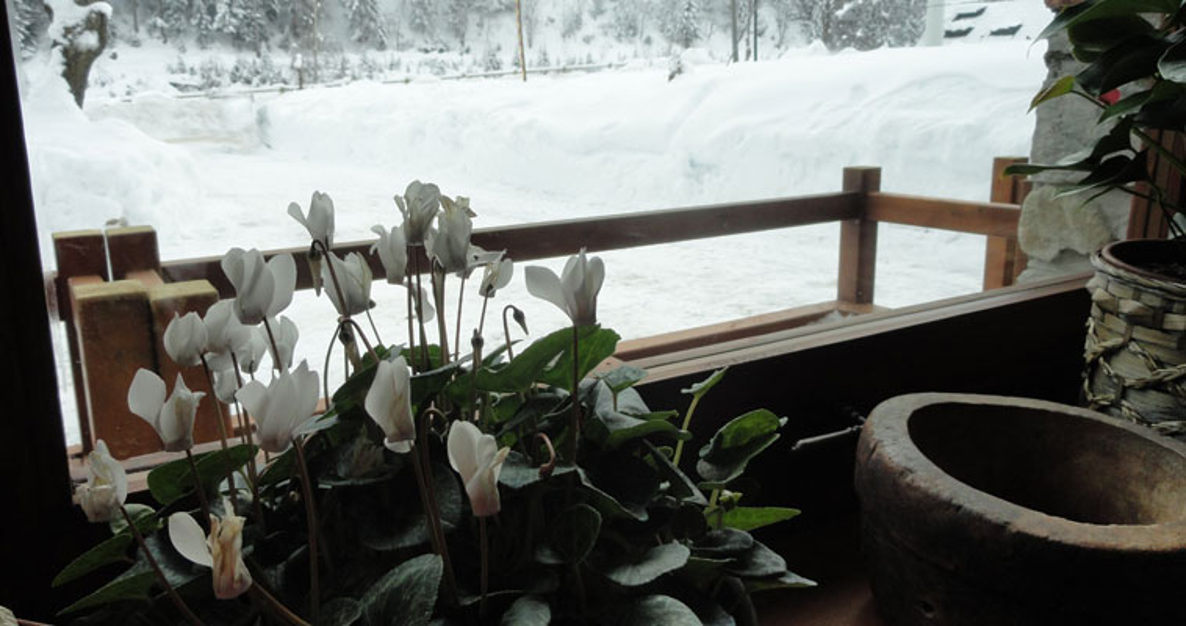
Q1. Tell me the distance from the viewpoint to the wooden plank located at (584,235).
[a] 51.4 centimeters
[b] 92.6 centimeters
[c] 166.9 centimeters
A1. [c] 166.9 centimeters

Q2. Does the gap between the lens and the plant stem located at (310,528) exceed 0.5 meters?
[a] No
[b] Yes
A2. [b] Yes

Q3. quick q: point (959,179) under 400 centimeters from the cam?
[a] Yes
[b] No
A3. [a] Yes

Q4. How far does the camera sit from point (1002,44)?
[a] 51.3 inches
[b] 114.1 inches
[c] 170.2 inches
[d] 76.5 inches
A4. [d] 76.5 inches

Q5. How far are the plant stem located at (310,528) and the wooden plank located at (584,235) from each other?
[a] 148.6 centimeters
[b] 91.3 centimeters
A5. [b] 91.3 centimeters

